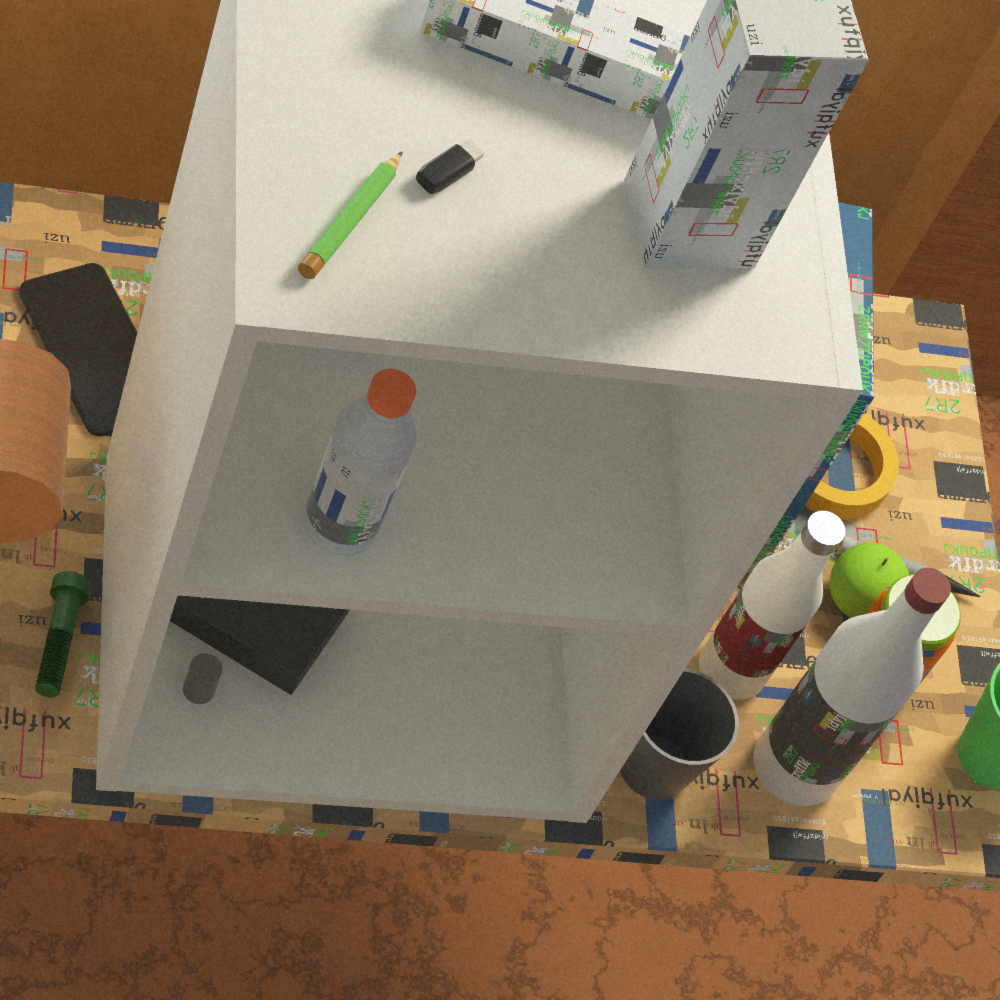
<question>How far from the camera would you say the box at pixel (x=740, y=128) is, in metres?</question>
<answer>1.67</answer>
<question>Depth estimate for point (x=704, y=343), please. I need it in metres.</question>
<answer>1.76</answer>
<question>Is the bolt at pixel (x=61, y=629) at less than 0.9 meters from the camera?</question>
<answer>no</answer>
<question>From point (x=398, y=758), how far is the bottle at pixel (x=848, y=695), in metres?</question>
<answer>0.36</answer>
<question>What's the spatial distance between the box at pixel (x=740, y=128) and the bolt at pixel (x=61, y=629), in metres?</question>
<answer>0.81</answer>
